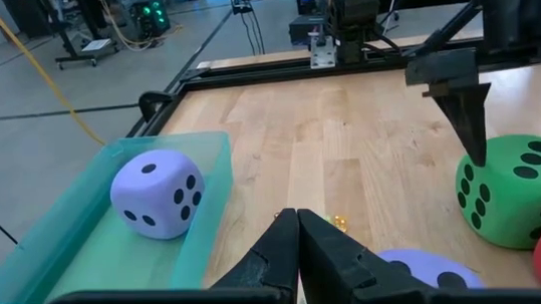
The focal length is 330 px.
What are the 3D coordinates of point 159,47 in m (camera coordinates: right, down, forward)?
(-1.383, -1.292, 4.040)

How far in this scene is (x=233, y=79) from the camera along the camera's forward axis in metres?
0.702

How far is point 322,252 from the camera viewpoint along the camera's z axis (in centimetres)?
7.4

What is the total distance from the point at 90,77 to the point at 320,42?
350.1 centimetres

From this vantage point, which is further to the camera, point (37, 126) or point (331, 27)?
point (37, 126)

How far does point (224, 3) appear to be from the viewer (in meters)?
5.326

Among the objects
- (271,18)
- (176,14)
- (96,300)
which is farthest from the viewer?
(176,14)

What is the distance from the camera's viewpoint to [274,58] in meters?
0.775

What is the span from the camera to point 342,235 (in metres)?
0.083

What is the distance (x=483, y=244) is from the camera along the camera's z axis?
12.18 inches

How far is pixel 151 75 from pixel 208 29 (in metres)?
1.402

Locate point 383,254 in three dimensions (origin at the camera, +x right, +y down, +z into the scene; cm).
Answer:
(8.2, 7.4, 23.4)

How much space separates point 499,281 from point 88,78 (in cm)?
399.4

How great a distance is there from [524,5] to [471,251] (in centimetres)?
21.2

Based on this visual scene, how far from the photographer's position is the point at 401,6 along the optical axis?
0.920 meters

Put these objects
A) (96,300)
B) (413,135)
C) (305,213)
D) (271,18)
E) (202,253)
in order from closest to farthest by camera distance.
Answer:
(96,300)
(305,213)
(202,253)
(413,135)
(271,18)

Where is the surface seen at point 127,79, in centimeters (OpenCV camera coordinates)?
(-144.2, -72.9, 327.7)

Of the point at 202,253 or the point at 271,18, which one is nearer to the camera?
the point at 202,253

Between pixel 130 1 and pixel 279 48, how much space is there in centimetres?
232.9

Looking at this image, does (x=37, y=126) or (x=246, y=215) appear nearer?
(x=246, y=215)

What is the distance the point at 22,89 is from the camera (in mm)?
3567

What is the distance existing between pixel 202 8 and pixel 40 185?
13.783 ft

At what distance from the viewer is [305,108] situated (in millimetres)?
579
